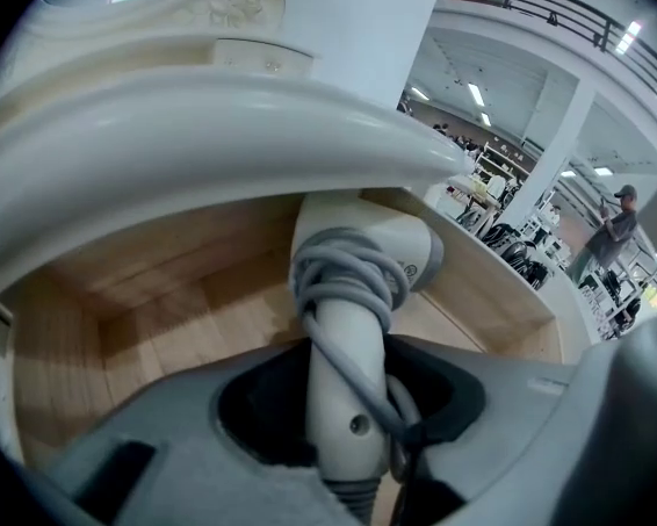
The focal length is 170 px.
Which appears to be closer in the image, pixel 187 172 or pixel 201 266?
pixel 187 172

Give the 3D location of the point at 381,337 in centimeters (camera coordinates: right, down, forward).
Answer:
(2.6, 3.8, 8.3)

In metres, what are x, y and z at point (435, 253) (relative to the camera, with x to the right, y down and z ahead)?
(0.088, -0.007, 0.129)

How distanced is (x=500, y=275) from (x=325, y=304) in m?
0.17

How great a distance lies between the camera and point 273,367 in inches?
2.54

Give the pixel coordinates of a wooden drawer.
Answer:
(165,309)

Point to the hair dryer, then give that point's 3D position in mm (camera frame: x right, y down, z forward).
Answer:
(362, 256), at (19, -4, 95)

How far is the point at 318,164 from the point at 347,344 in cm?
7.8

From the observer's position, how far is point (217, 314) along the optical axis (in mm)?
118

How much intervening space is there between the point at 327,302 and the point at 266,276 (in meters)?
0.08

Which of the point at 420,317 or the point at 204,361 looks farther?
the point at 420,317

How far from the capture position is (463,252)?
0.488 ft

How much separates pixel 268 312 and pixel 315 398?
0.257ft

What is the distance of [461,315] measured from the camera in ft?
0.52

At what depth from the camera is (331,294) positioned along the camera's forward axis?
0.09m

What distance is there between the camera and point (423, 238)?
126mm

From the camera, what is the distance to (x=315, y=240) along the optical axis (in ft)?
0.35

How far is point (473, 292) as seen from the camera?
148mm

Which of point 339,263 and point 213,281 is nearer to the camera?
point 339,263
